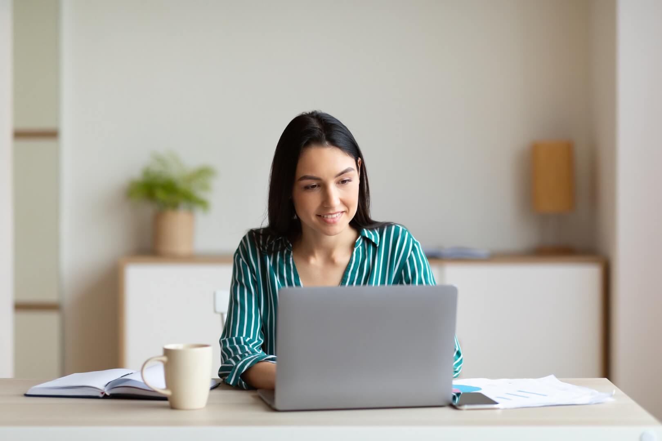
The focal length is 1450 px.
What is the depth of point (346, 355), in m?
2.685
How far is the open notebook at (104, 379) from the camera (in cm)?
286.6
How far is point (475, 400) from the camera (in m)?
2.747
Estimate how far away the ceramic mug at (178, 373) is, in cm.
271.6
